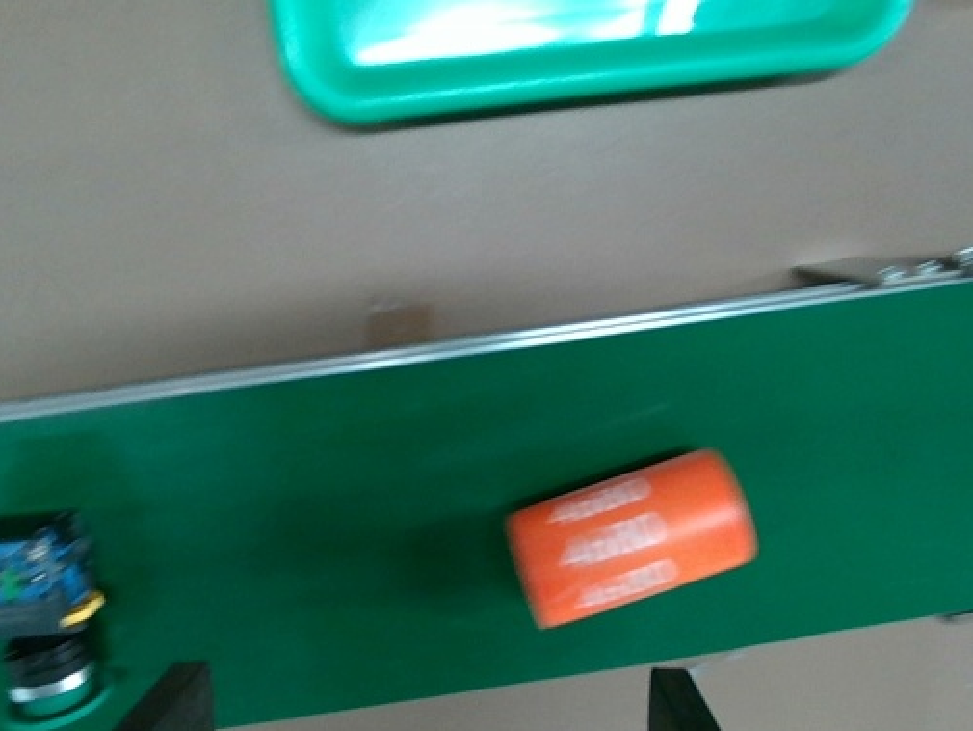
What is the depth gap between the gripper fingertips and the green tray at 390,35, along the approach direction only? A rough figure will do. Close to 17 cm.
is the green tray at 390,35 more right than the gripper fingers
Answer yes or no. no
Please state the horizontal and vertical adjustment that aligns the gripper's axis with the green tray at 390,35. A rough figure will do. Move the gripper 3 cm to the left and 20 cm up.
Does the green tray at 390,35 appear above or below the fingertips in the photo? The green tray at 390,35 appears above the fingertips in the photo.
